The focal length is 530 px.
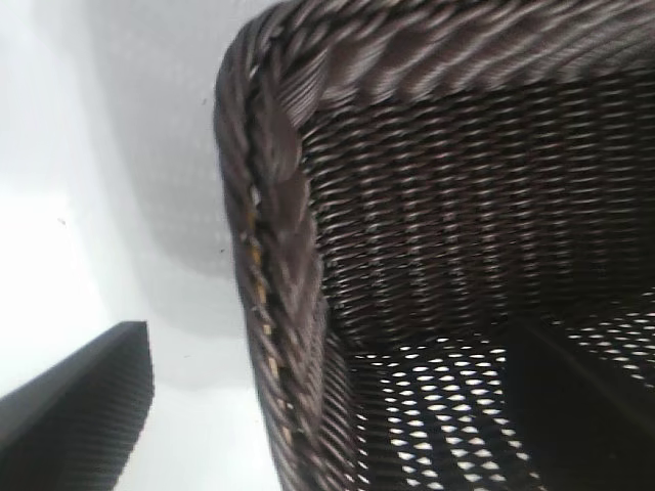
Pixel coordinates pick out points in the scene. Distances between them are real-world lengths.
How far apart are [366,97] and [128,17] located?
0.353 ft

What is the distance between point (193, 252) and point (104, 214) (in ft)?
0.14

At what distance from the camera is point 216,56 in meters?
0.23

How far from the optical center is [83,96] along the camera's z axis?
0.23 m

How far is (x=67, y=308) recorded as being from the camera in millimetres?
244

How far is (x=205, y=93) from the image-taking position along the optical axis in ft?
0.78

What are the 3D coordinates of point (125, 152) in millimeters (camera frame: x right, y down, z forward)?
(-92, -35, 236)

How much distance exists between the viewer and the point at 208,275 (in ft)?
0.83

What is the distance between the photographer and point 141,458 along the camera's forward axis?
0.26 meters

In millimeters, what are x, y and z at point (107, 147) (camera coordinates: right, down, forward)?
(-99, -37, 234)

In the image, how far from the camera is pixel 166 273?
0.25m

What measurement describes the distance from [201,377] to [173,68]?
147 mm

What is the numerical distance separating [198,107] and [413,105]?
0.10 m

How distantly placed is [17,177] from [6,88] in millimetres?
37

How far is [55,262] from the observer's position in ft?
0.79

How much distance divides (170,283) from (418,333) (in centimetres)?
12.7

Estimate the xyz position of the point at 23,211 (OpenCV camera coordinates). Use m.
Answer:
(-0.136, -0.009, 0.233)

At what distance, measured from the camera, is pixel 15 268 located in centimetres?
23.7
